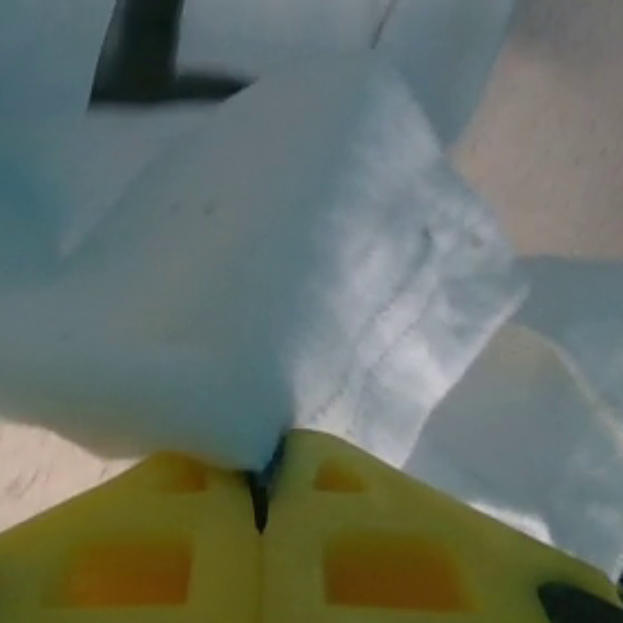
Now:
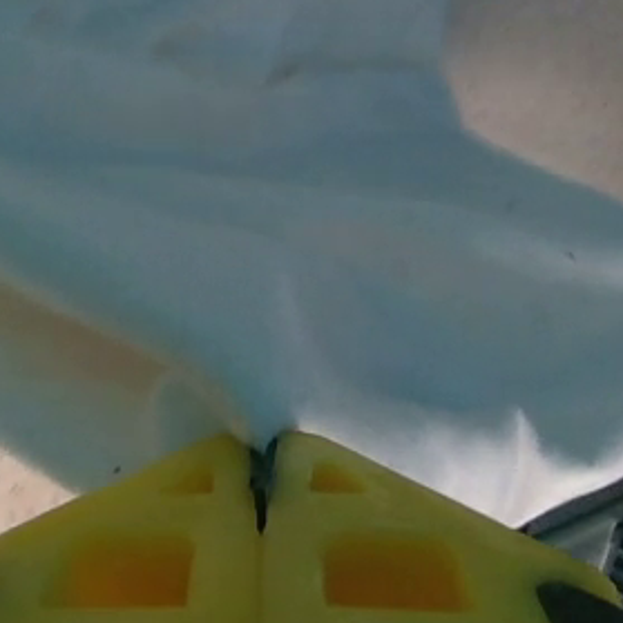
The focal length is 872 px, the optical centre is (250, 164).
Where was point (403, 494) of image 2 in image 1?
on the gripper
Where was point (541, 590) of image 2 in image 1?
on the gripper
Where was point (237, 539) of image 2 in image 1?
on the gripper
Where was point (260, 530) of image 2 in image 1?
on the gripper
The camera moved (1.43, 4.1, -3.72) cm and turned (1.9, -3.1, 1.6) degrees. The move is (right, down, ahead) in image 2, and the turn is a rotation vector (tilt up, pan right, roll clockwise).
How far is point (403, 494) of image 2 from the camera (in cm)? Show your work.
Match in image 1: it moves with the camera, so can't triangulate
Depth by eye ≈ 7.5 cm
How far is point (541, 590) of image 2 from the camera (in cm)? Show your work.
Match in image 1: it moves with the camera, so can't triangulate
Depth by eye ≈ 6.0 cm
